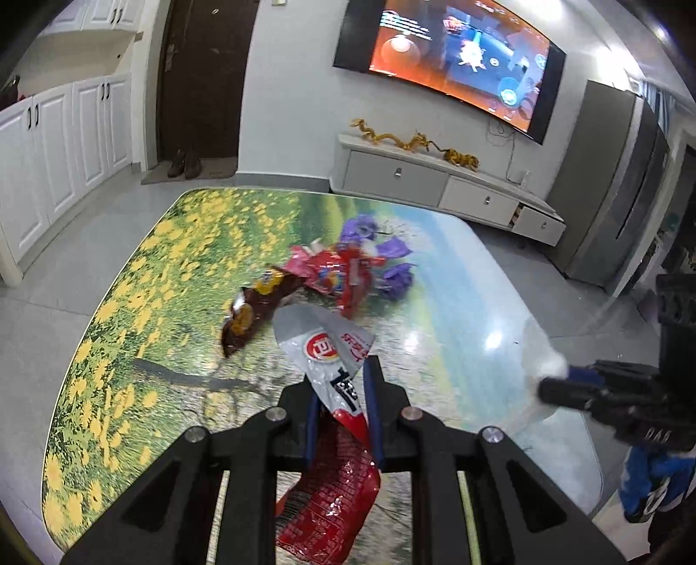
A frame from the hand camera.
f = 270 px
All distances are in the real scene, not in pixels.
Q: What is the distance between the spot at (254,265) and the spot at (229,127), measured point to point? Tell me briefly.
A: approx 2089 millimetres
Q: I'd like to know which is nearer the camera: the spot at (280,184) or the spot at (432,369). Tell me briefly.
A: The spot at (432,369) is closer.
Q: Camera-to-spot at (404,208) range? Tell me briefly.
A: Maybe 501 millimetres.
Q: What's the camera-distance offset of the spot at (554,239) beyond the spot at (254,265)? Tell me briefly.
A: by 1283 millimetres
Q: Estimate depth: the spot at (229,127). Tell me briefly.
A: I'd estimate 1710 millimetres.
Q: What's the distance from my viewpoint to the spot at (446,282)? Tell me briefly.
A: 348 millimetres, roughly.
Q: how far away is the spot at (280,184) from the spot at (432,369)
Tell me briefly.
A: Estimated: 1607 millimetres.
